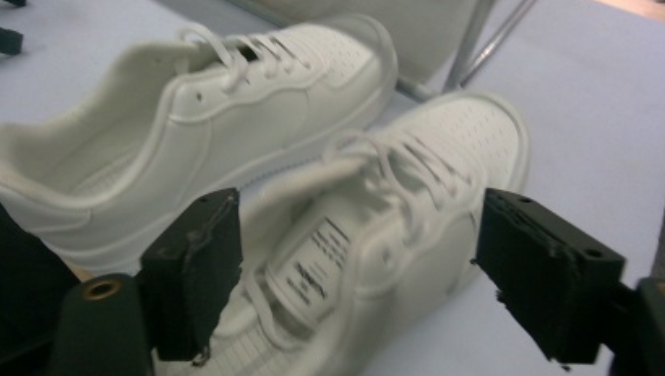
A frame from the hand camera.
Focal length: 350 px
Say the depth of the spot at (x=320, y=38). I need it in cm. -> 24.9 centimeters
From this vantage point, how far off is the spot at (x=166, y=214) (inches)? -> 8.0 inches
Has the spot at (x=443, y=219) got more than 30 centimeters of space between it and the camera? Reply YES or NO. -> NO
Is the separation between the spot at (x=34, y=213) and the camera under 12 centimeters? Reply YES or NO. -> NO
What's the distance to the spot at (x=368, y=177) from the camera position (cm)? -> 17.8 centimeters
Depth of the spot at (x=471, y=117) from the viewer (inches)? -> 8.7 inches
